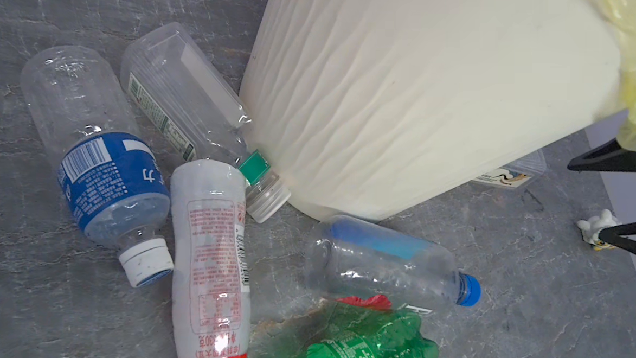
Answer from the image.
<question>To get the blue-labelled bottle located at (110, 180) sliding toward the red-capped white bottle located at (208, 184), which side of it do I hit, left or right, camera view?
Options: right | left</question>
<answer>left</answer>
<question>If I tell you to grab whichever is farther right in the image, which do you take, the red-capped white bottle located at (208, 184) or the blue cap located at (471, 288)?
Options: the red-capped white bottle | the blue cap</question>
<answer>the blue cap</answer>
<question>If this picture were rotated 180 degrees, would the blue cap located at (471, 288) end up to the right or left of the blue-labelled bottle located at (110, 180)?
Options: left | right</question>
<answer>left</answer>
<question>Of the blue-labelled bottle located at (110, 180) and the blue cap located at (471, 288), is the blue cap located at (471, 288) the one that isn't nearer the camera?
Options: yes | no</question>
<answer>yes</answer>
